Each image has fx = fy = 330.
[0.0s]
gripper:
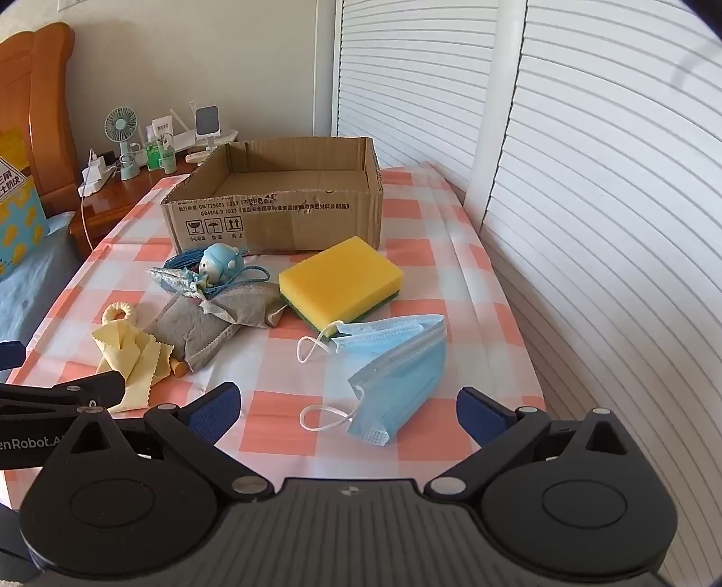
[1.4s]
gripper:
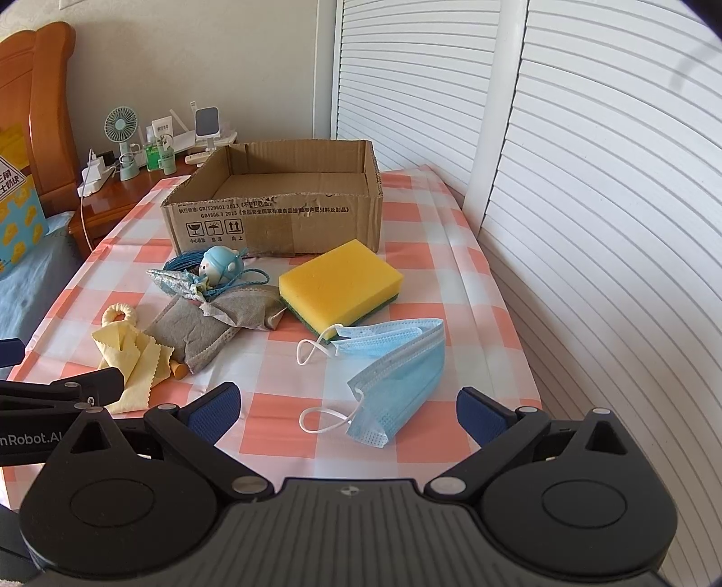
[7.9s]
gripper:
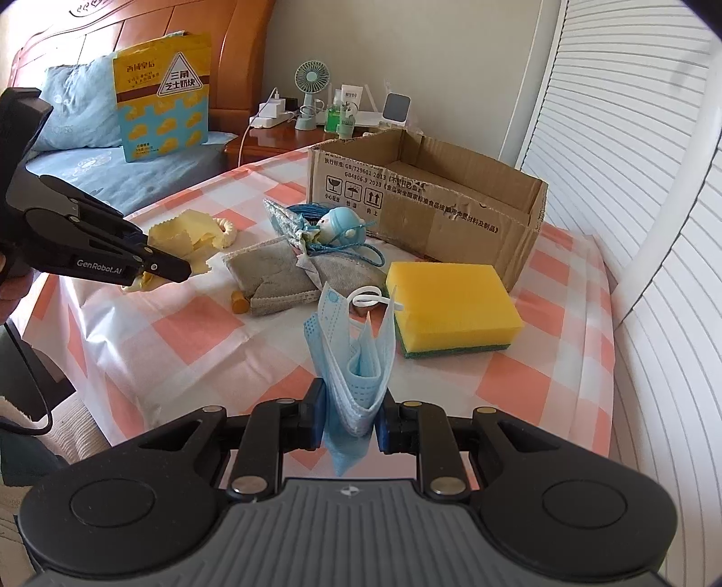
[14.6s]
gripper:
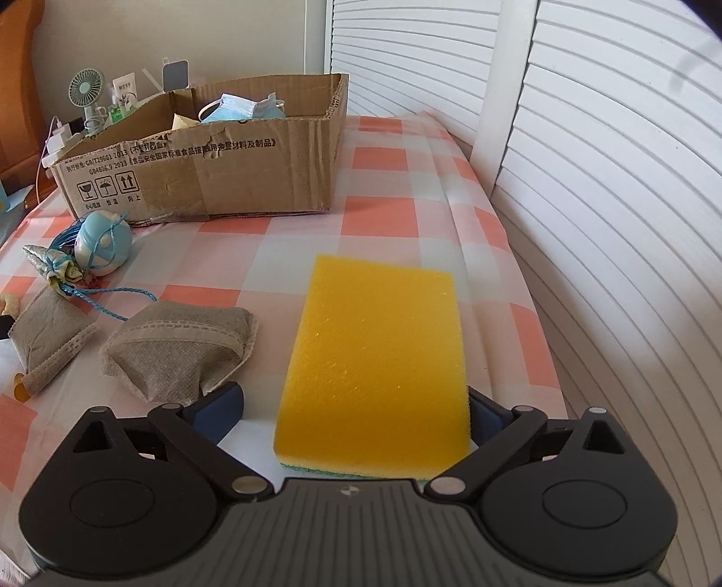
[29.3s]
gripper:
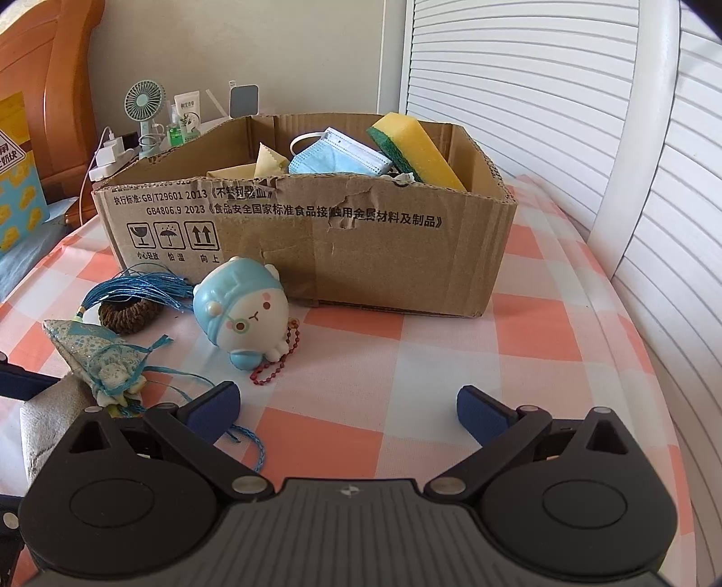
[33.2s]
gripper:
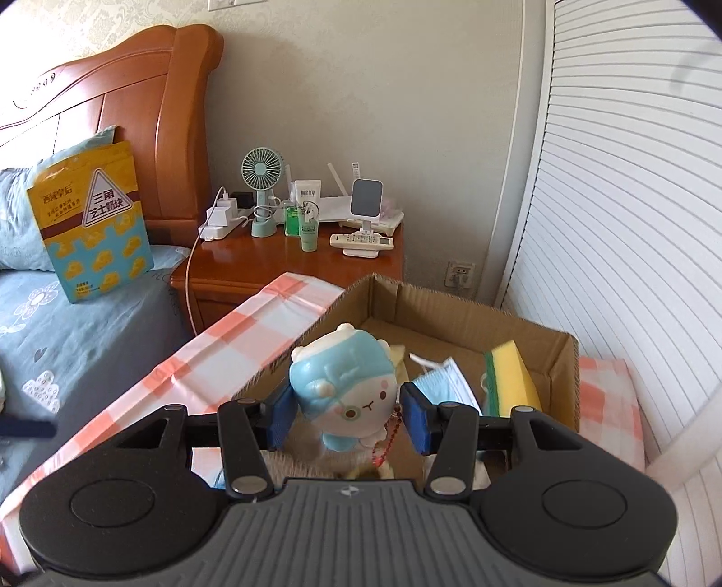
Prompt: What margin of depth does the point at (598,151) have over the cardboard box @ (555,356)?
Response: Just about 105 millimeters.

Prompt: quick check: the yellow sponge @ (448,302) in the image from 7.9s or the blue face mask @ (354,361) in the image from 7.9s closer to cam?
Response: The blue face mask is closest.

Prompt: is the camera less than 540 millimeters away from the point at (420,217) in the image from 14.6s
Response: Yes.

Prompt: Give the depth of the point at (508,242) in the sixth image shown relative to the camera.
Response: 897 millimeters from the camera.

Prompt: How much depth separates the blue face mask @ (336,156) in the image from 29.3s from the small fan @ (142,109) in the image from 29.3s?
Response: 313 millimeters more distance.

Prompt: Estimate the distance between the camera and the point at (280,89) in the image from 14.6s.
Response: It's 366 millimeters away.

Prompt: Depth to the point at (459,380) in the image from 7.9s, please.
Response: It's 232 millimeters away.

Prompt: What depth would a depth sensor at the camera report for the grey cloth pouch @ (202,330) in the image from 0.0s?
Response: I'd estimate 282 millimeters.

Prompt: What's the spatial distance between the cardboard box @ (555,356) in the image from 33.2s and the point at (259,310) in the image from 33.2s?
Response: About 380 millimeters, straight-line.

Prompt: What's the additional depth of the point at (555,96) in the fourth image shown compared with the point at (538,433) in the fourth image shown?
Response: Approximately 144 millimeters.

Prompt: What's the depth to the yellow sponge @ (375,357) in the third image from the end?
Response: 117 millimeters from the camera.

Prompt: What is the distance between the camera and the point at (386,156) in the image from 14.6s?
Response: I'd estimate 327 millimeters.

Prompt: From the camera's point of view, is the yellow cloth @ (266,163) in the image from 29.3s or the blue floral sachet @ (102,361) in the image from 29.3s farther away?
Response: It would be the yellow cloth.

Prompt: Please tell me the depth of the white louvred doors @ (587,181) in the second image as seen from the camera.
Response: Roughly 291 millimeters.

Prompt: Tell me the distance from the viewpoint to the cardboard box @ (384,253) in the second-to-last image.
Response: The camera is 167 millimeters from the cardboard box @ (384,253) in the second-to-last image.

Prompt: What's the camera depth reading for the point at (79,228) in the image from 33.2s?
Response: Roughly 511 millimeters.

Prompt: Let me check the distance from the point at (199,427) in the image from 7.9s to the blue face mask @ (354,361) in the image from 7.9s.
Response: Around 68 millimeters.

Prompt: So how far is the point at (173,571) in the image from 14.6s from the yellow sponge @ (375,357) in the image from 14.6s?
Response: roughly 94 millimeters

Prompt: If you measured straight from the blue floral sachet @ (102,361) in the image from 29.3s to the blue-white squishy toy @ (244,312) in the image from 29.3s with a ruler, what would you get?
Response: 76 millimeters

